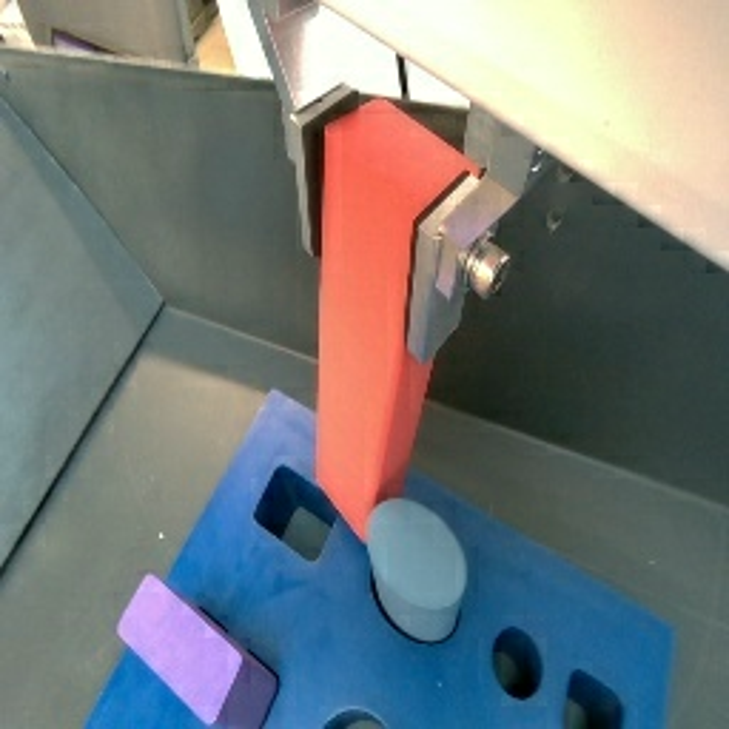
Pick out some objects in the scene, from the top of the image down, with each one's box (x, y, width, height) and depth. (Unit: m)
blue board with holes: [88, 393, 584, 336], 0.202 m
gray oval peg: [367, 498, 100, 146], 0.175 m
purple block: [117, 575, 159, 154], 0.163 m

